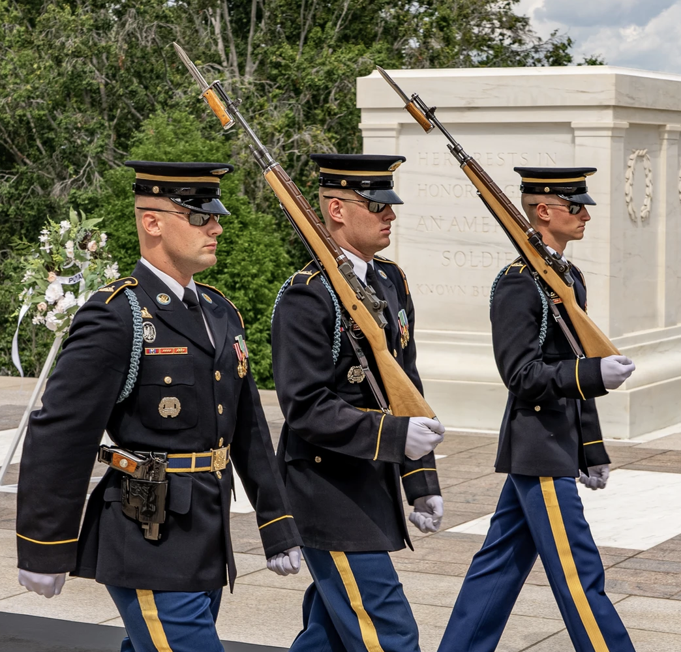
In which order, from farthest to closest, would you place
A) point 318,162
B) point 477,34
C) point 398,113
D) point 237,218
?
point 477,34 → point 237,218 → point 398,113 → point 318,162

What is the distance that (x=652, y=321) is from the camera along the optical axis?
1900cm

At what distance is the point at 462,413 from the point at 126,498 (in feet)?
41.0

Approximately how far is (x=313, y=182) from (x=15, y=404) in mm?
20539

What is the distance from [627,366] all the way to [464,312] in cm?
1069

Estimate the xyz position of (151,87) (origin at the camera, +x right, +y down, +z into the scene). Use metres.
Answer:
(-4.00, -5.06, 50.09)

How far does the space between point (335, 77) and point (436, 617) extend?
36.8m

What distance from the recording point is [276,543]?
602 centimetres

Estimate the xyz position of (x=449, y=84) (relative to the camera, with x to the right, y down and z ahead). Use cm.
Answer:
(84, -186, 1817)

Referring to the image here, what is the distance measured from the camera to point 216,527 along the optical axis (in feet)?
18.9

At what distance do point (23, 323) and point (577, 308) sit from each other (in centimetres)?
3514

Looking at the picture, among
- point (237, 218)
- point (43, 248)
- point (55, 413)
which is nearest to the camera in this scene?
point (55, 413)

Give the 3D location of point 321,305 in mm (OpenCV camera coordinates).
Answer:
(-51, -57, 6524)

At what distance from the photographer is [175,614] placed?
5.53 metres

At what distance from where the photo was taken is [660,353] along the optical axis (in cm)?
1900

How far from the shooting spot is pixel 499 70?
17.9m

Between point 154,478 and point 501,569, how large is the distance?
93.2 inches

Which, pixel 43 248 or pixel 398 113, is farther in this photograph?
pixel 398 113

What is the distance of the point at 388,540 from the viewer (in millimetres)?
6507

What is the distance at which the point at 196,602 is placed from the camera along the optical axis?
562 cm

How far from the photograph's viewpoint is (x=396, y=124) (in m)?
18.6

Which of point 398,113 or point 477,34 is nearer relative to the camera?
point 398,113
